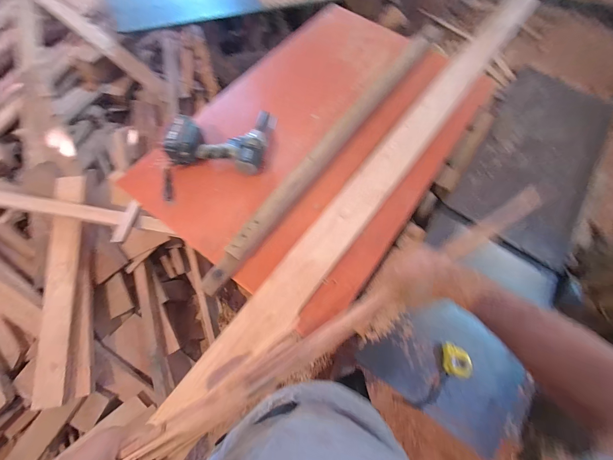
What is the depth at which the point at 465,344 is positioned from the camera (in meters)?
0.614

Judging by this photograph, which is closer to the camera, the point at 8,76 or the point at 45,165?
the point at 45,165

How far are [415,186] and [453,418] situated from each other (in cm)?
55.4

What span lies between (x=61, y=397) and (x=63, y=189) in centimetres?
83.5

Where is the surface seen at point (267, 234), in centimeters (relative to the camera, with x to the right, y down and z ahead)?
(-9.7, 1.2, 64.5)

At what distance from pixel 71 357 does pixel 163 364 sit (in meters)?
0.331

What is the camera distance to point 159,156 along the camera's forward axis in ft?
2.354

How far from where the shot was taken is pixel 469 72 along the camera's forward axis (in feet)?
2.792

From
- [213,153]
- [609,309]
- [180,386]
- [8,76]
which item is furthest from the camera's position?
[8,76]

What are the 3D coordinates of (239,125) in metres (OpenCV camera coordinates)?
(-0.194, -0.304, 0.758)

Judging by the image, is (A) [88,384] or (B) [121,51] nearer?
(A) [88,384]

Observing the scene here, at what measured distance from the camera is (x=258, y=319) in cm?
56.7

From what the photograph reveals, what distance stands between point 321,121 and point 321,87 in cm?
13.6

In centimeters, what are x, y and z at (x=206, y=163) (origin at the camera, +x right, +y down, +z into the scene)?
(-27.5, -18.2, 71.5)

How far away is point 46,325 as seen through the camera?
3.392 ft

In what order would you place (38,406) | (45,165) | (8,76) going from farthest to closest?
(8,76), (45,165), (38,406)

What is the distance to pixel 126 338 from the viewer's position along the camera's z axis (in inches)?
45.01

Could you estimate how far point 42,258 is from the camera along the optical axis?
1.094 m

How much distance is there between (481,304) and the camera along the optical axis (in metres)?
0.353

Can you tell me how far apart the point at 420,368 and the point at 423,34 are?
1124 millimetres

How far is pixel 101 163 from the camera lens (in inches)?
53.52

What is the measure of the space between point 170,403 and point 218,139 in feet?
2.092

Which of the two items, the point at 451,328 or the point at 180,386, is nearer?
the point at 180,386
